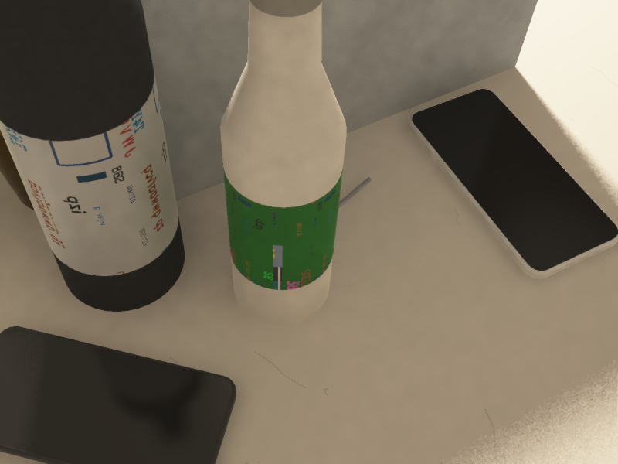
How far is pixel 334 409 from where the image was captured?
0.42 meters

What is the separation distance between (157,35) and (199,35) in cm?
2.5

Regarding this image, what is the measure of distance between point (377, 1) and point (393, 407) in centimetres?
24.2

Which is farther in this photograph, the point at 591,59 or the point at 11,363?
the point at 591,59

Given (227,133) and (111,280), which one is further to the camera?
(111,280)

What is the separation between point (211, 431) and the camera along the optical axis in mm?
402

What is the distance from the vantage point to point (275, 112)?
32.1 centimetres

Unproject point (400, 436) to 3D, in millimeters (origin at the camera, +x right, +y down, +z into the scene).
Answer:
(50, 112, 413)

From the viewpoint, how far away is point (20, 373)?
417 mm

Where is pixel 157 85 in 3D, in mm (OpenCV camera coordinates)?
(-84, -82, 419)

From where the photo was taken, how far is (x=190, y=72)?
1.392 ft

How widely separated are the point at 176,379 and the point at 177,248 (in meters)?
0.08

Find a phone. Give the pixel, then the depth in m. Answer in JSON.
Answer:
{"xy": [513, 183], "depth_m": 0.512}

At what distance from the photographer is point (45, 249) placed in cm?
47.6

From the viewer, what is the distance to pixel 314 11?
29.1 centimetres

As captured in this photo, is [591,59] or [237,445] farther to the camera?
[591,59]

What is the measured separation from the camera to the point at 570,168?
533 mm

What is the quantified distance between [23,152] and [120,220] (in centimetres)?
6.0
